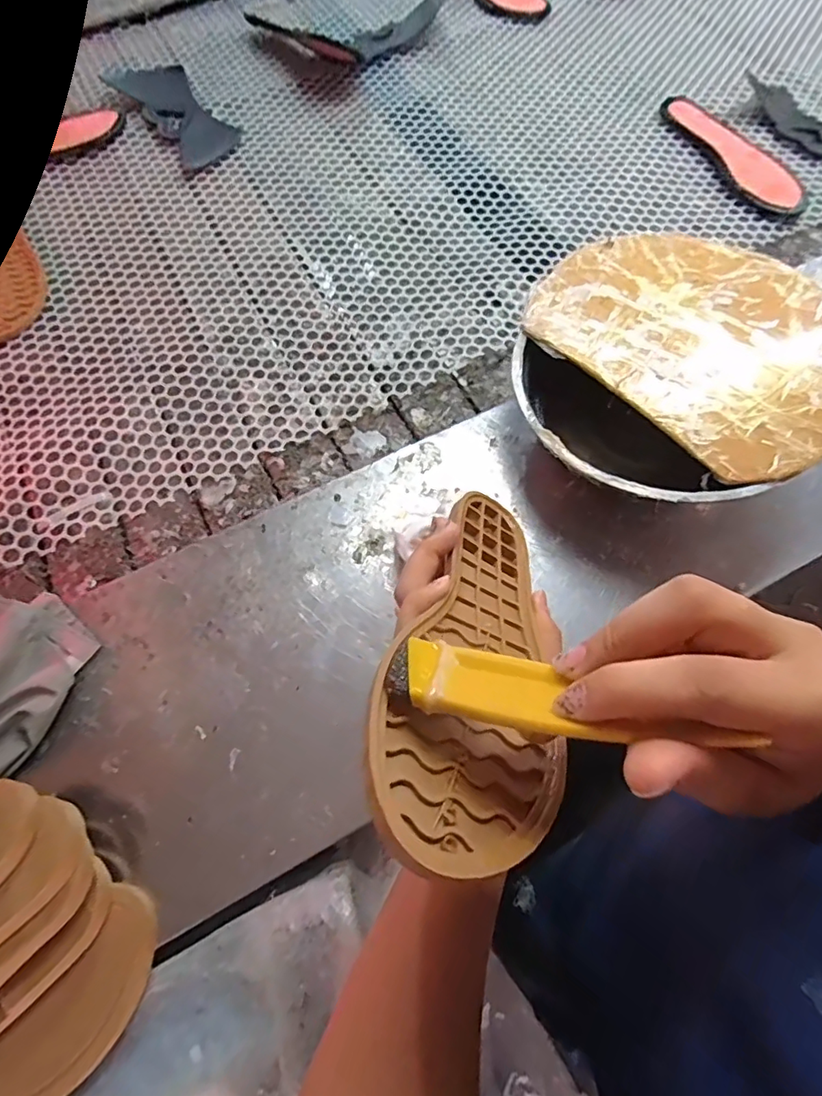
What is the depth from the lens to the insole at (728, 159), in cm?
61.1
